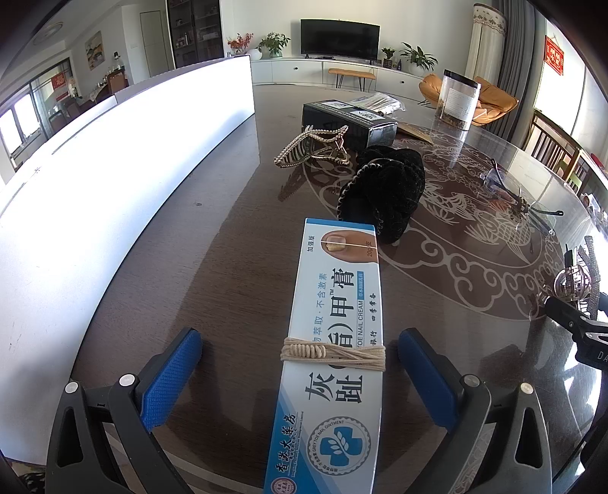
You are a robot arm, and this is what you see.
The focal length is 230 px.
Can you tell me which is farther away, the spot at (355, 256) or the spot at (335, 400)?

spot at (355, 256)

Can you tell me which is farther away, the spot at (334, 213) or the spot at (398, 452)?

spot at (334, 213)

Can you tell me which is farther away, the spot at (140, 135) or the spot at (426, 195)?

spot at (426, 195)

